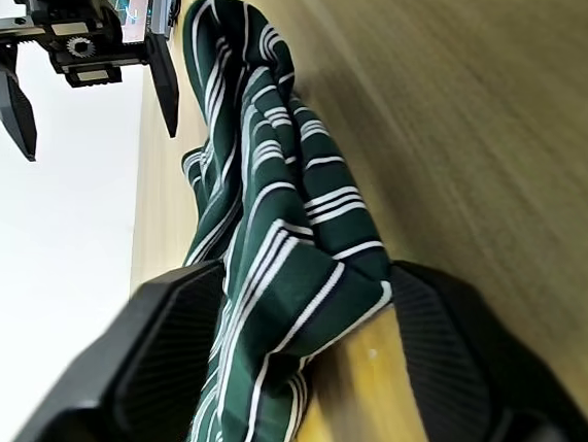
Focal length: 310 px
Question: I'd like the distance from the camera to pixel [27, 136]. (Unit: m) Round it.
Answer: 0.23

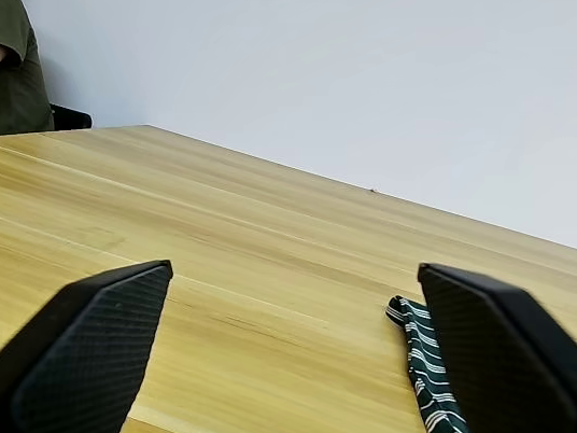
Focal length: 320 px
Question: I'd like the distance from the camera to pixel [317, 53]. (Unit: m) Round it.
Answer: 0.79

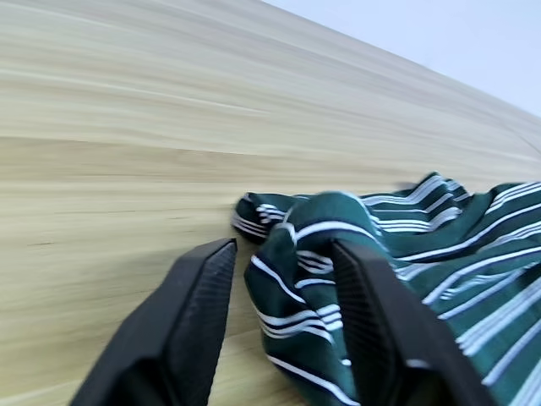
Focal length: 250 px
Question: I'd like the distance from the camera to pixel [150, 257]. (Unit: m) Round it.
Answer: 0.14

